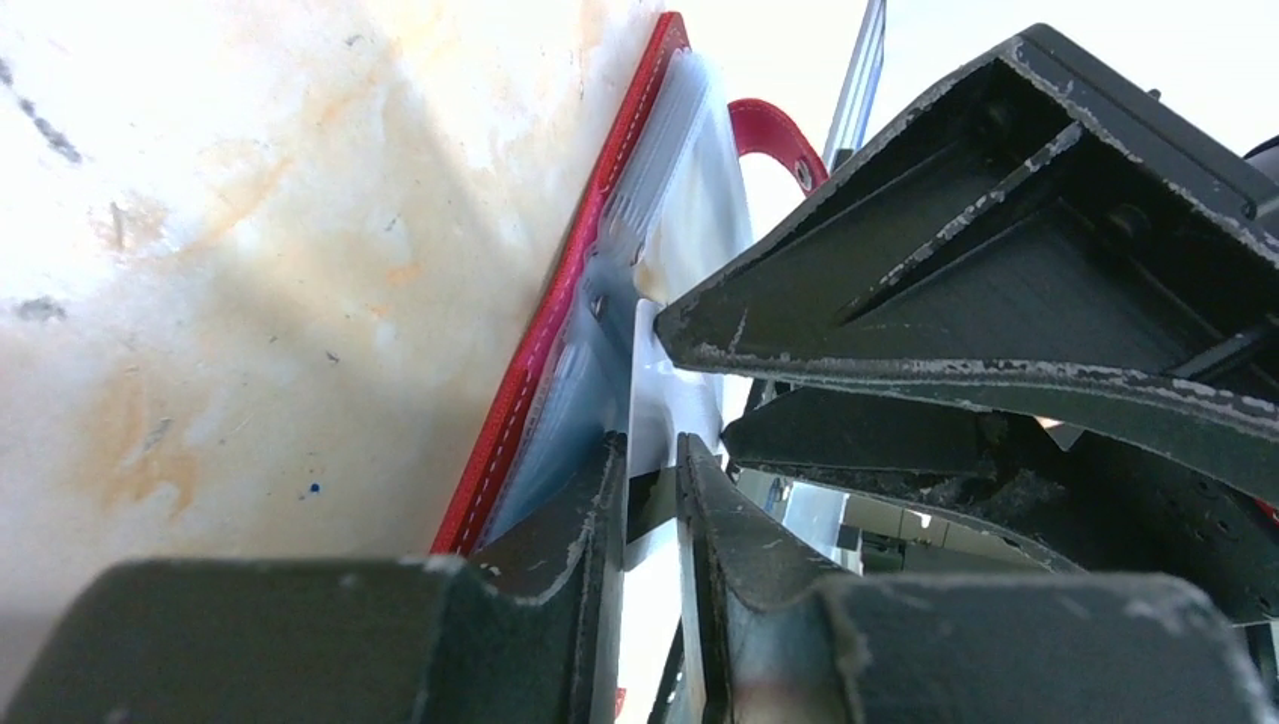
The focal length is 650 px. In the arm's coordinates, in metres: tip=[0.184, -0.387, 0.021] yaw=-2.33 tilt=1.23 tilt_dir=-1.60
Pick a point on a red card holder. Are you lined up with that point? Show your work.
Red card holder: at (765, 131)
Where the gripper would land, going straight down: (650, 446)
Gap right in the picture ≈ 0.073 m
Gap up in the picture ≈ 0.079 m
Picture right, in the arm's axes = (cos(yaw), sin(yaw)) = (cos(-2.33), sin(-2.33)) = (-0.688, -0.725)
Picture up, in the arm's axes = (-sin(yaw), cos(yaw)) = (0.725, -0.688)
Move = gap right × picture right + gap up × picture up = 0.073 × (-0.688, -0.725) + 0.079 × (0.725, -0.688) = (0.007, -0.107) m
New position = tip + move = (0.184, -0.387) + (0.007, -0.107) = (0.191, -0.494) m
Length of the move = √(0.007² + (-0.107)²) = 0.107 m
Lined up (within 0.02 m)? 0.107 ≥ 0.02, so no
